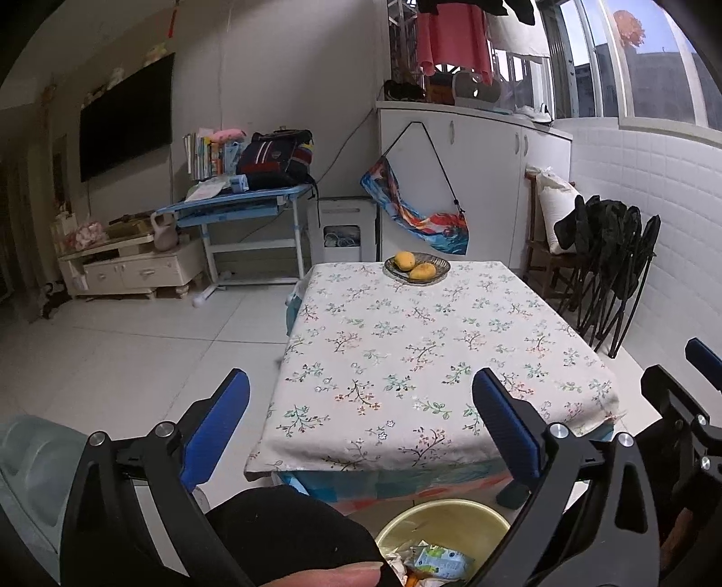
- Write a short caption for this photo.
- Grippers facing a cloth-covered table at home
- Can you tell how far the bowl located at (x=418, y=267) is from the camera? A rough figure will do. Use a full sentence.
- The bowl located at (x=418, y=267) is at a depth of 23 inches.
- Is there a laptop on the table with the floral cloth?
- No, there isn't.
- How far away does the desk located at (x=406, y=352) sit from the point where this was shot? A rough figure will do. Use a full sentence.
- The desk located at (x=406, y=352) has a depth from the camera of 15 inches.
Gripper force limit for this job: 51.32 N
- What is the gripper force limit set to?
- The gripper force limit is set to 51.32 N.
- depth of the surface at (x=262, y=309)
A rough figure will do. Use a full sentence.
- Seen from the camera, the surface at (x=262, y=309) lies at a depth of 53 inches.
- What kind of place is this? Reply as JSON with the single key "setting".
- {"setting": "room in a home"}
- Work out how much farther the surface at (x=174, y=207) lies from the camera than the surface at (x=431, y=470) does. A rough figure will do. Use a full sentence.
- Along the optical axis, the surface at (x=174, y=207) is offset behind the surface at (x=431, y=470) by 32 inches.
